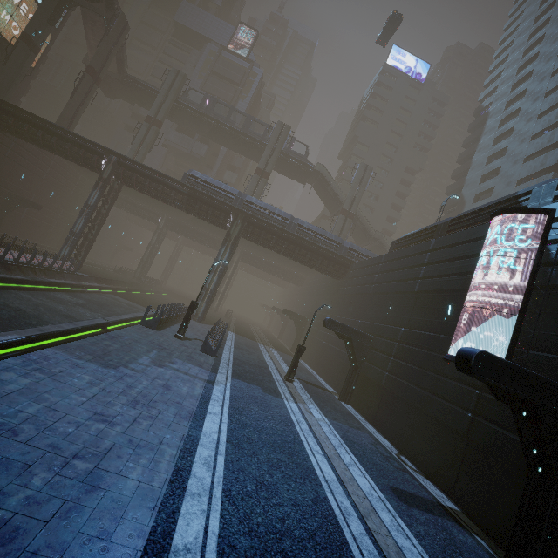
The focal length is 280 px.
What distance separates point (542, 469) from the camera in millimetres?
7461

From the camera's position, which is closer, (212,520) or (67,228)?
(212,520)

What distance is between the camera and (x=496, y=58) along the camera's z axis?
159 ft

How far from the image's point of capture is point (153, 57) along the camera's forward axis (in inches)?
2589

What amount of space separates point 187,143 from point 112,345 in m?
47.9

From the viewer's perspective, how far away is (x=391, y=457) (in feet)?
39.4

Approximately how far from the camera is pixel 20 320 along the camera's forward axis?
12992 millimetres

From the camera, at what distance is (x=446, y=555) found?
669cm

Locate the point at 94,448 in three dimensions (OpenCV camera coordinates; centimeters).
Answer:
(-357, 328, 540)

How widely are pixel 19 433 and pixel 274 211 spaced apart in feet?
86.3

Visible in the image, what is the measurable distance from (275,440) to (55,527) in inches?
247

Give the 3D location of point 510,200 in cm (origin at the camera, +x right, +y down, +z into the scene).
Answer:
(1130, -385, 1362)

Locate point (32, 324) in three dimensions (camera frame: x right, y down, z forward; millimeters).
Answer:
(-11552, 2147, 13086)

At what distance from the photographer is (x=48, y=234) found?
41.8 meters

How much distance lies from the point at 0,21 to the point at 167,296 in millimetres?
42123

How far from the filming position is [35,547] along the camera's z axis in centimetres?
340

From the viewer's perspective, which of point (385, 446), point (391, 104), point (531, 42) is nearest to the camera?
point (385, 446)

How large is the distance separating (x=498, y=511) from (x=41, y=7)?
56.8 m

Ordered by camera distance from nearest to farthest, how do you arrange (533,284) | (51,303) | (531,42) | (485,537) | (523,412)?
(523,412)
(485,537)
(533,284)
(51,303)
(531,42)

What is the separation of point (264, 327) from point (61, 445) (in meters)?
60.5

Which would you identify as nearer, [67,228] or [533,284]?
[533,284]

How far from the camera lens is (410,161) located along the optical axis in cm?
6069

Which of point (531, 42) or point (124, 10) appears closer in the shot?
point (531, 42)
